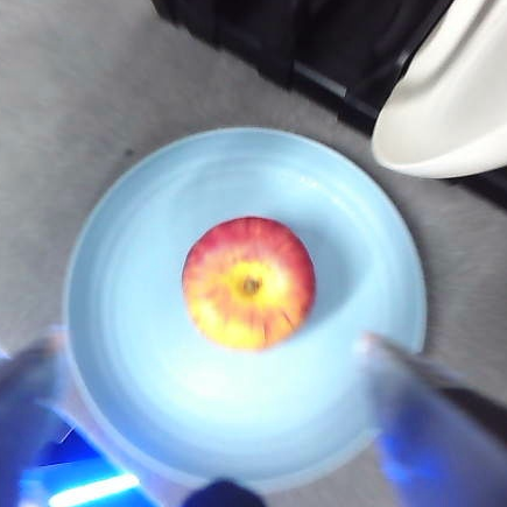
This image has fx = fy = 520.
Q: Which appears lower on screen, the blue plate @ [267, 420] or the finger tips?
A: the blue plate @ [267, 420]
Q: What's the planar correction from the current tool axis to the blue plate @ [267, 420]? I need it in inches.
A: 1.2 to the right, then 4.9 down
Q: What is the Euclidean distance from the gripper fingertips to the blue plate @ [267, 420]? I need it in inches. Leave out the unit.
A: 7.0
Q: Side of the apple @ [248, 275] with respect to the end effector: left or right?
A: right
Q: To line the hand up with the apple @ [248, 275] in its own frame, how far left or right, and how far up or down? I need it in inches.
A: 0.6 to the right, then 1.2 down
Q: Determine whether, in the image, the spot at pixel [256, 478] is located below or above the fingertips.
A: below
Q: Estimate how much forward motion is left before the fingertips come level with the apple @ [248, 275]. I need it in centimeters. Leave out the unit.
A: 10.9
